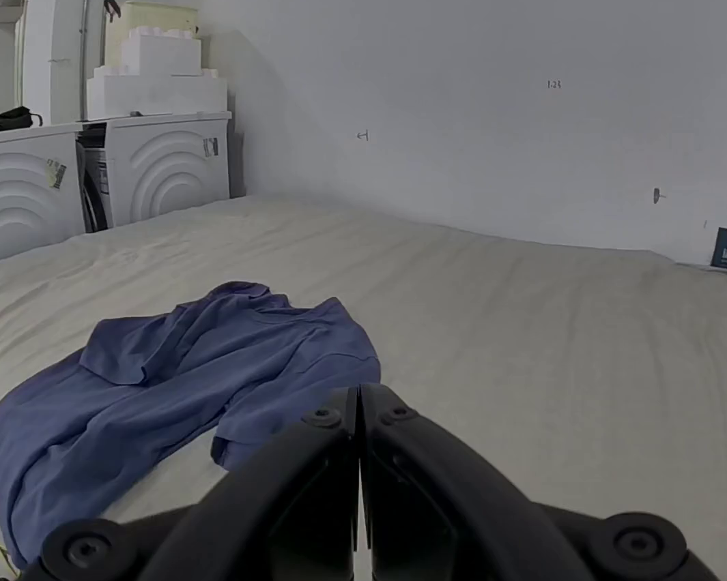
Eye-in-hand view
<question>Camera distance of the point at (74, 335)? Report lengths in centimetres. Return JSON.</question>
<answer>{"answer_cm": 52}</answer>
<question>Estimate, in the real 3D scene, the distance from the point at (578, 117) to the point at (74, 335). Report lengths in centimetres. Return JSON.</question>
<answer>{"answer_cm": 128}</answer>
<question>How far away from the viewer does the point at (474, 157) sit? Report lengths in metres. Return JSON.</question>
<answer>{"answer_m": 1.12}</answer>
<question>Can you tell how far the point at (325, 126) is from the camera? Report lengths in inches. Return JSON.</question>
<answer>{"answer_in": 53}</answer>
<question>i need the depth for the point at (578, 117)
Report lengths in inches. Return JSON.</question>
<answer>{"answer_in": 36}</answer>
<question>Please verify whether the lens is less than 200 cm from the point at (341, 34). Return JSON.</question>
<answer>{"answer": true}</answer>
